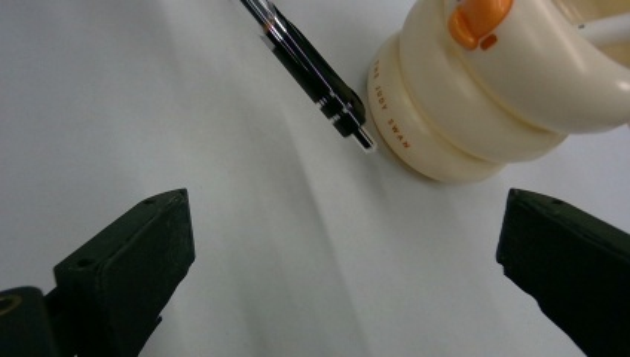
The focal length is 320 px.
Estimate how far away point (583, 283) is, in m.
0.06
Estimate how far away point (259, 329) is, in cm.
13.3
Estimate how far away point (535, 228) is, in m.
0.07
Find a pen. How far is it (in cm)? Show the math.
Location: (338, 100)
Edge pixels: (297, 80), (323, 59)
Apparent size = sqrt((323 - 297)^2 + (80 - 59)^2) = 33 px
Physical size: about 1.2 cm
Depth = focal length * physical size / apparent size = 320 * 1.2 / 33 = 11.6 cm
